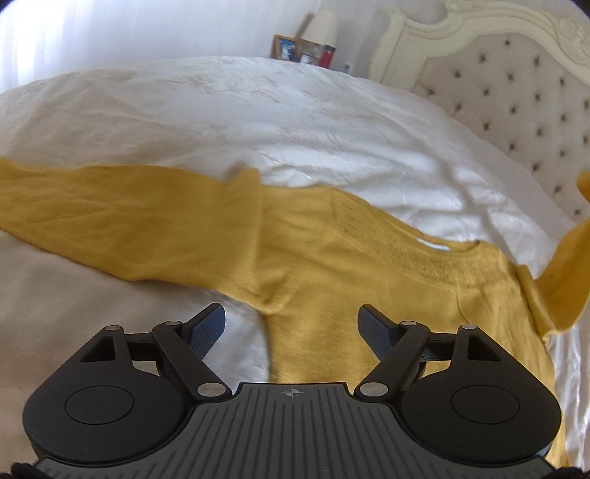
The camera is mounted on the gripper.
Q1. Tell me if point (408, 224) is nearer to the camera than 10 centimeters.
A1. Nope.

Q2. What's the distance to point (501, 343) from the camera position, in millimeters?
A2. It's roughly 221 millimeters from the lens.

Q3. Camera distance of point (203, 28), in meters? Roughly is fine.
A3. Its depth is about 0.94 meters.

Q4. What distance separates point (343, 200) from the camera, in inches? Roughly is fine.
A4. Looks like 12 inches.

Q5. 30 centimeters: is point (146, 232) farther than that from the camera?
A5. Nope.

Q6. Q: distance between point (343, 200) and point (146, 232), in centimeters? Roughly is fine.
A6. Roughly 20 centimeters in a straight line.

